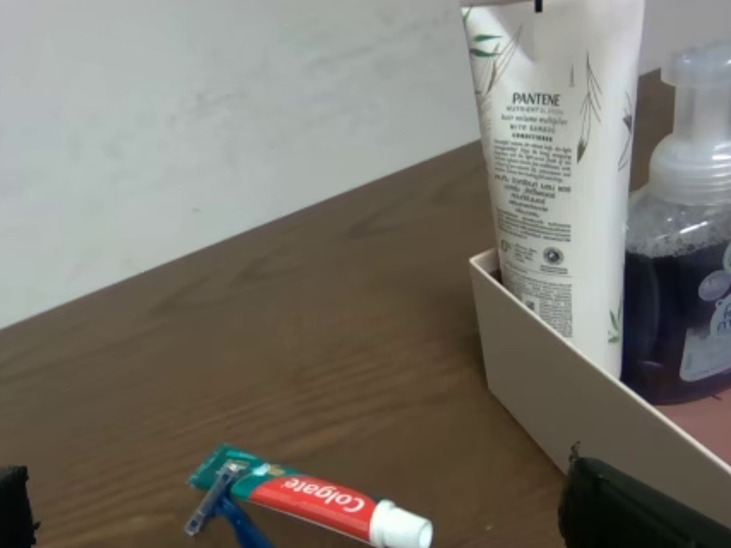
**What's the straight-line gap from fingertip to the Colgate toothpaste tube? Give it in millimetres. No need to be exact.**
210 mm away.

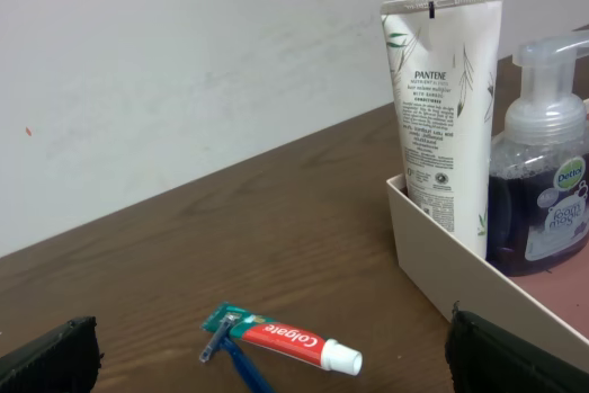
**What's the straight-line gap from fingertip to the Colgate toothpaste tube? Give it in millimetres. No need to be exact.**
209 mm away.

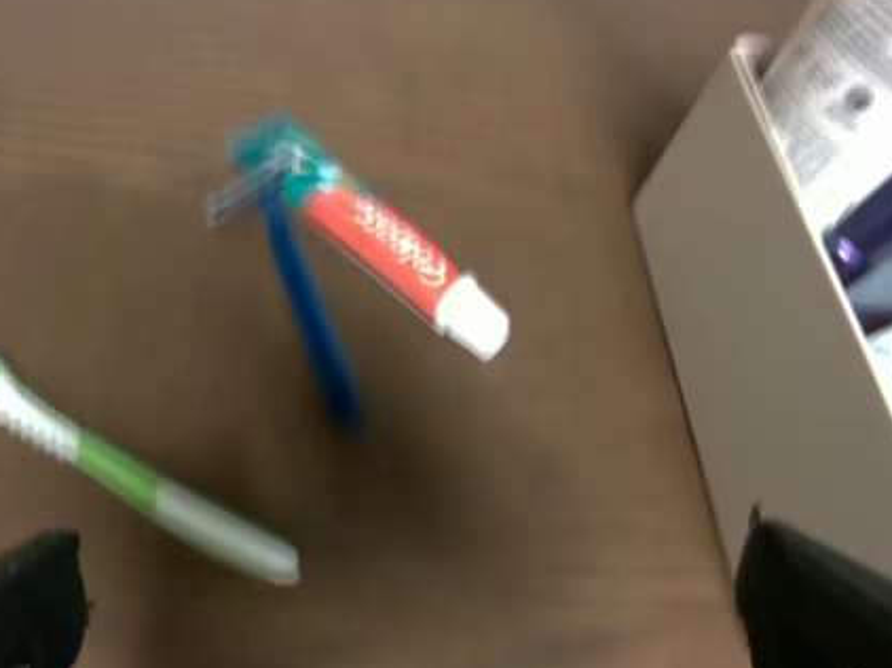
**What's the straight-line gap from fingertip to the Colgate toothpaste tube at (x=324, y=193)? Give it in millimetres. No need to be exact.**
208 mm away.

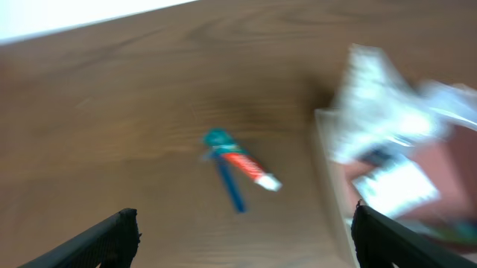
**What's the straight-line gap from fingertip to the Colgate toothpaste tube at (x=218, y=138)? Give it in millimetres. No need to be exact.**
328 mm away.

